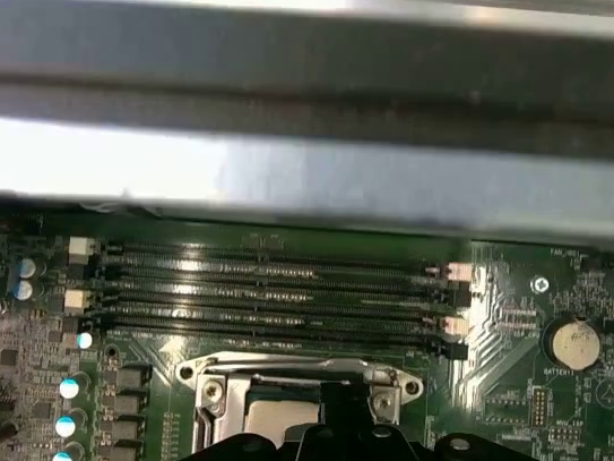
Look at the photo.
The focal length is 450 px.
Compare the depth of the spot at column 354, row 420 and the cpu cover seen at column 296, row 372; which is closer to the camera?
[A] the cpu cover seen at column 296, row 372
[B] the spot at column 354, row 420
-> B
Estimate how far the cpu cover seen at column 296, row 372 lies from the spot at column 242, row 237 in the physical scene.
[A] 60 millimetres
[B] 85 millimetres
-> A
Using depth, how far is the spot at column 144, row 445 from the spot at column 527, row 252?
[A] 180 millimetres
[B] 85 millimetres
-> A
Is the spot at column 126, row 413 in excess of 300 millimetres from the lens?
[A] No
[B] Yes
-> A
